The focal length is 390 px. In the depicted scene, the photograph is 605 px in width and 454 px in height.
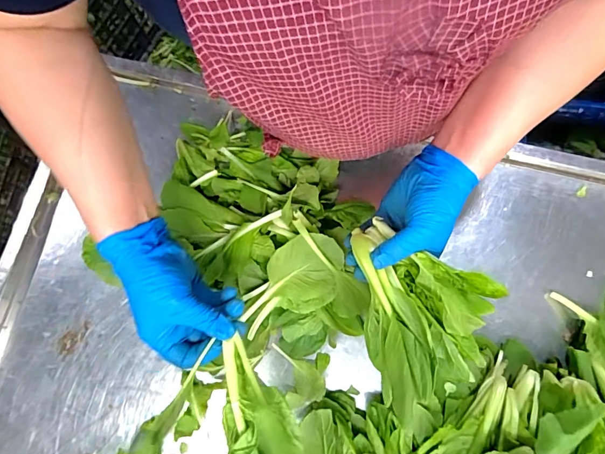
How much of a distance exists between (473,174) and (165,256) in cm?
29.9

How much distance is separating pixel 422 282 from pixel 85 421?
445 millimetres

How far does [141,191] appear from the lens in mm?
386

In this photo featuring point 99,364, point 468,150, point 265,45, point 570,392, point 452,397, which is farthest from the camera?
point 99,364

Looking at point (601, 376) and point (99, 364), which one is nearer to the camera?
point (601, 376)

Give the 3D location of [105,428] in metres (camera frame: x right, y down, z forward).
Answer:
(-0.242, 0.249, 0.495)

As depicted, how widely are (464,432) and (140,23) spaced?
118.0cm

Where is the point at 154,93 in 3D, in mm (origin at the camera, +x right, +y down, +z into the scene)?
(-211, -191, 576)

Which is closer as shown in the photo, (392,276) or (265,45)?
(265,45)

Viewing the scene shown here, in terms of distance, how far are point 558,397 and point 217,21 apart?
0.47 m

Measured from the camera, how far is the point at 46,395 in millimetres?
505

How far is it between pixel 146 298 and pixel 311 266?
187 millimetres

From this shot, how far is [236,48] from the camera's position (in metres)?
0.27

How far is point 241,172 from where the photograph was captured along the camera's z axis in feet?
1.76

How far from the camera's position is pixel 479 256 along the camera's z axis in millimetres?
512

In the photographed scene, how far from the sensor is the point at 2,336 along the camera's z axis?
0.52m

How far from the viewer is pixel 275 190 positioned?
508mm

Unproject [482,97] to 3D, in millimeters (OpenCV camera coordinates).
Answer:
(162, -116, 344)

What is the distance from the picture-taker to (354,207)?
512mm

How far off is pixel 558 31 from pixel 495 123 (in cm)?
8.0

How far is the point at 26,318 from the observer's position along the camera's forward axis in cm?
52.6

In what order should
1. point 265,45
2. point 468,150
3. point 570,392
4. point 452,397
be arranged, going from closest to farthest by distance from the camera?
point 265,45 < point 468,150 < point 570,392 < point 452,397

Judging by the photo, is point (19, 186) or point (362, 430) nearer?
point (362, 430)
